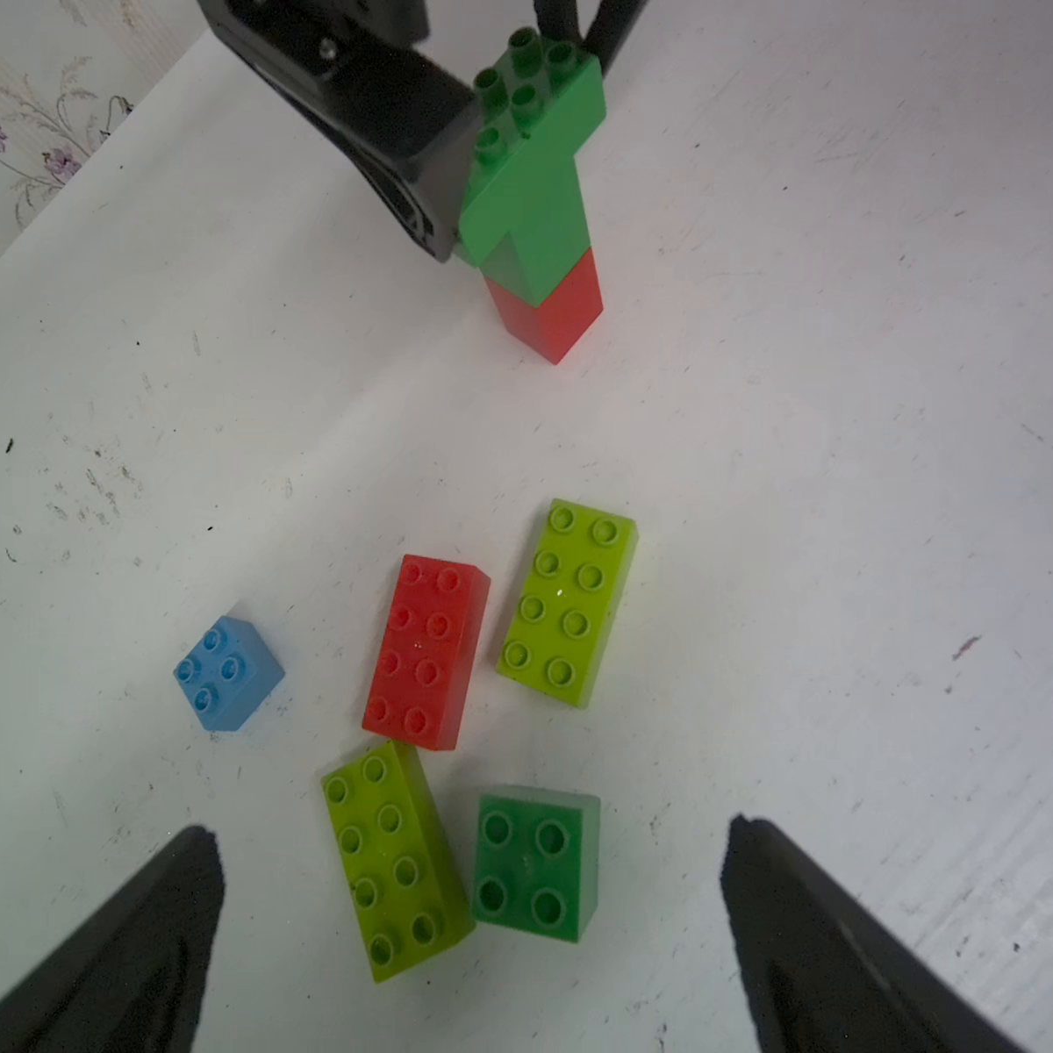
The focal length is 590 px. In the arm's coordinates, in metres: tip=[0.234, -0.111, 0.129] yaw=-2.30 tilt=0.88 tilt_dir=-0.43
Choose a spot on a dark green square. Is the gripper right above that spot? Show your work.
Dark green square: at (535, 861)
Spot straight below the gripper: (582, 810)
Offset right in the picture ≈ -0.014 m
Offset up in the picture ≈ -0.013 m
Picture right, in the arm's axes = (cos(yaw), sin(yaw)) = (cos(-2.30), sin(-2.30)) = (-0.666, -0.746)
Picture up, in the arm's axes = (-sin(yaw), cos(yaw)) = (0.746, -0.666)
Move = offset right × picture right + offset up × picture up = -0.014 × (-0.666, -0.746) + (-0.013) × (0.746, -0.666) = (0.000, 0.019) m
Target = tip + move = (0.234, -0.111) + (0.000, 0.019) = (0.234, -0.092) m
Length of the move = √(0.000² + 0.019²) = 0.019 m
Lined up (within 0.02 m)? 0.019 < 0.02, so yes
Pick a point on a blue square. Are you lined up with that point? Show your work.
Blue square: at (227, 672)
Spot straight below the gripper: (582, 810)
Offset right in the picture ≈ -0.146 m
Offset up in the picture ≈ 0.044 m
Picture right, in the arm's axes = (cos(yaw), sin(yaw)) = (cos(-2.30), sin(-2.30)) = (-0.666, -0.746)
Picture up, in the arm's axes = (-sin(yaw), cos(yaw)) = (0.746, -0.666)
Move = offset right × picture right + offset up × picture up = -0.146 × (-0.666, -0.746) + 0.044 × (0.746, -0.666) = (0.130, 0.080) m
Target = tip + move = (0.234, -0.111) + (0.130, 0.080) = (0.364, -0.031) m
Length of the move = √(0.130² + 0.080²) = 0.153 m
Lined up (within 0.02 m)? 0.153 ≥ 0.02, so no
